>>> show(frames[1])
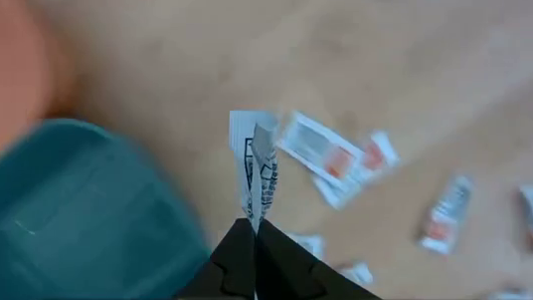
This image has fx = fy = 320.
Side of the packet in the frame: right.
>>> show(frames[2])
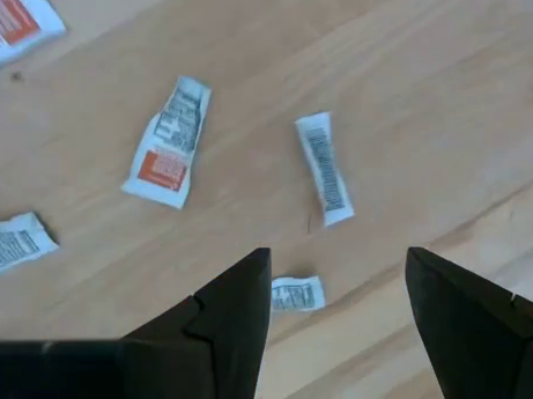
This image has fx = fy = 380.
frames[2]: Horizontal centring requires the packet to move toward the right.
